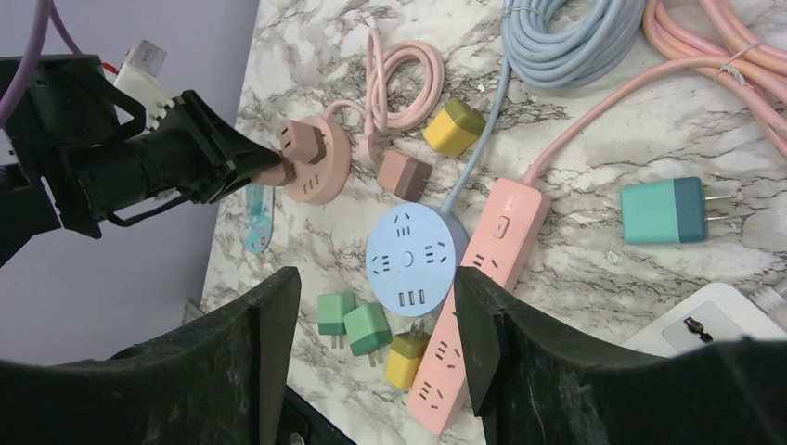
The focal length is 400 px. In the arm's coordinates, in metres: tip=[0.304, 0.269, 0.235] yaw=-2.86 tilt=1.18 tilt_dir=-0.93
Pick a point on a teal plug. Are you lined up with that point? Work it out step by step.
Teal plug: at (663, 206)
Going straight down, the gripper lands at: (567, 283)
Error right in the picture ≈ 0.073 m
Error up in the picture ≈ 0.047 m
Picture right, in the arm's axes = (cos(yaw), sin(yaw)) = (cos(-2.86), sin(-2.86)) = (-0.961, -0.278)
Picture up, in the arm's axes = (-sin(yaw), cos(yaw)) = (0.278, -0.961)
Move = error right · picture right + error up · picture up = 0.073 · (-0.961, -0.278) + 0.047 · (0.278, -0.961) = (-0.057, -0.065) m
Goal = tip + move = (0.304, 0.269) + (-0.057, -0.065) = (0.247, 0.204) m
Distance to move = √((-0.057)² + (-0.065)²) = 0.086 m
Lined up (within 0.02 m)? 0.086 ≥ 0.02, so no
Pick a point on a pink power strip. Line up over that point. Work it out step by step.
Pink power strip: at (517, 204)
Going straight down, the gripper lands at: (567, 283)
Error right in the picture ≈ -0.024 m
Error up in the picture ≈ 0.062 m
Picture right, in the arm's axes = (cos(yaw), sin(yaw)) = (cos(-2.86), sin(-2.86)) = (-0.961, -0.278)
Picture up, in the arm's axes = (-sin(yaw), cos(yaw)) = (0.278, -0.961)
Move = error right · picture right + error up · picture up = -0.024 · (-0.961, -0.278) + 0.062 · (0.278, -0.961) = (0.040, -0.053) m
Goal = tip + move = (0.304, 0.269) + (0.040, -0.053) = (0.344, 0.216) m
Distance to move = √(0.040² + (-0.053)²) = 0.066 m
Lined up to begin with (within 0.02 m)? 0.066 ≥ 0.02, so no
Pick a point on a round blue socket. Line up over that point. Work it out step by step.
Round blue socket: at (419, 238)
Going straight down, the gripper lands at: (567, 283)
Error right in the picture ≈ -0.122 m
Error up in the picture ≈ 0.044 m
Picture right, in the arm's axes = (cos(yaw), sin(yaw)) = (cos(-2.86), sin(-2.86)) = (-0.961, -0.278)
Picture up, in the arm's axes = (-sin(yaw), cos(yaw)) = (0.278, -0.961)
Move = error right · picture right + error up · picture up = -0.122 · (-0.961, -0.278) + 0.044 · (0.278, -0.961) = (0.129, -0.008) m
Goal = tip + move = (0.304, 0.269) + (0.129, -0.008) = (0.433, 0.261) m
Distance to move = √(0.129² + (-0.008)²) = 0.129 m
Lined up to begin with (within 0.02 m)? 0.129 ≥ 0.02, so no
